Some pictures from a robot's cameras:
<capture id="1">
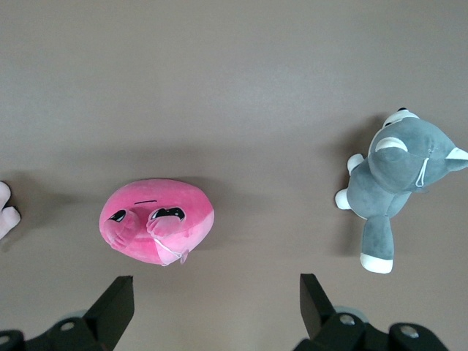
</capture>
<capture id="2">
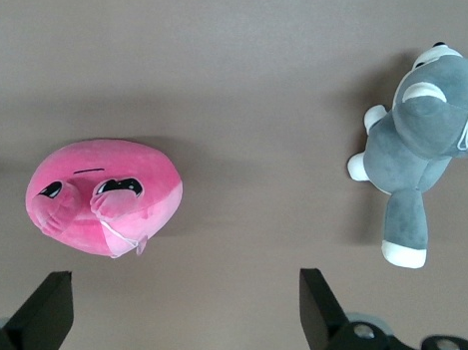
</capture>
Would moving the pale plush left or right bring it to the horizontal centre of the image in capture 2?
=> left
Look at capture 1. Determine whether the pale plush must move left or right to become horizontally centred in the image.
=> left
